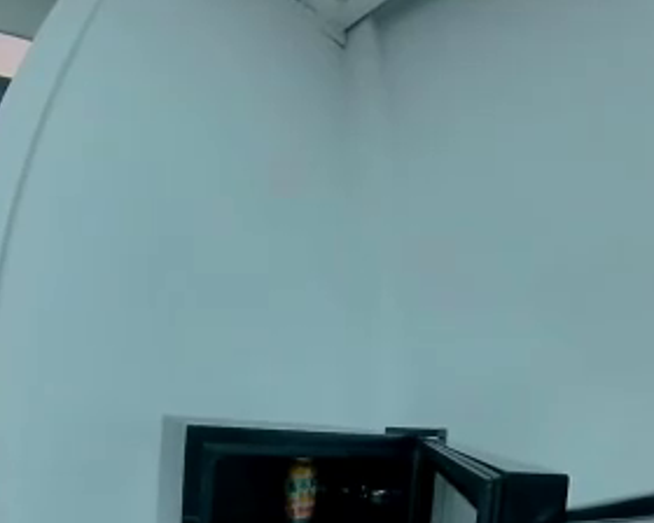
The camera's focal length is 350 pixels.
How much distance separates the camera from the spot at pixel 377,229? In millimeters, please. 1160 mm
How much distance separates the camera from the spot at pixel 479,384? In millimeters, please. 810 mm
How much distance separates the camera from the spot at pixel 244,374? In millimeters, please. 799 mm
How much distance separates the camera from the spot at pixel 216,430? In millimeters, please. 354 mm
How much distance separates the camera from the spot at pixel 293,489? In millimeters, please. 515 mm
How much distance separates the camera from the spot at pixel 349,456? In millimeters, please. 437 mm
